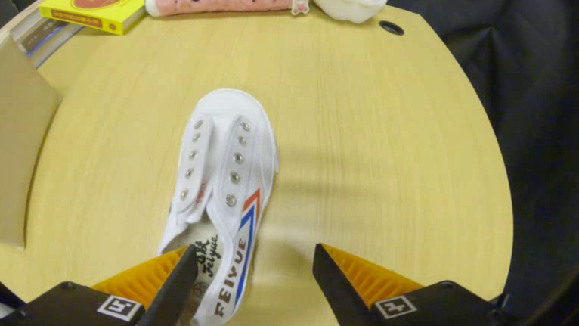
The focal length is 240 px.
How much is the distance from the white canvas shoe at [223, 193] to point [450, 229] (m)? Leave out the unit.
0.226
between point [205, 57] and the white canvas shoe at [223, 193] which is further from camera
point [205, 57]
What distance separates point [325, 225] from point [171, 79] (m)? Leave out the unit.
0.263
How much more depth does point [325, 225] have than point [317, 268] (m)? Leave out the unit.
0.056
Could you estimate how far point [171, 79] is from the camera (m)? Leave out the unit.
0.264
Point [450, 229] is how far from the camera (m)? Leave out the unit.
0.202
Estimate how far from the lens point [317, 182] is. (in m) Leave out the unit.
0.222
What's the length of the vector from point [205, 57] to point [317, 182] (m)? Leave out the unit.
0.240
